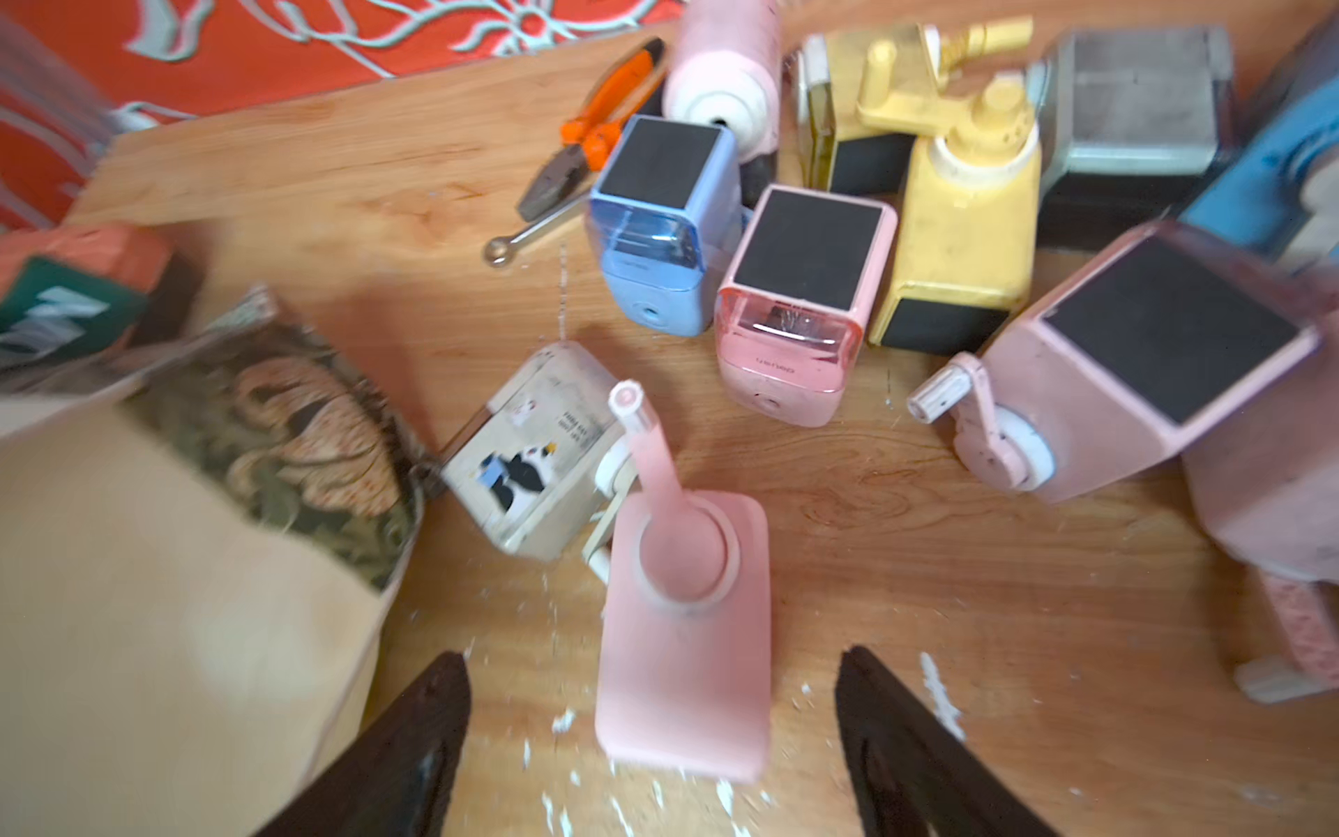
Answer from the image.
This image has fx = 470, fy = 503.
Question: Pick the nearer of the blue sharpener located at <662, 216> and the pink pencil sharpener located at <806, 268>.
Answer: Closer: the pink pencil sharpener

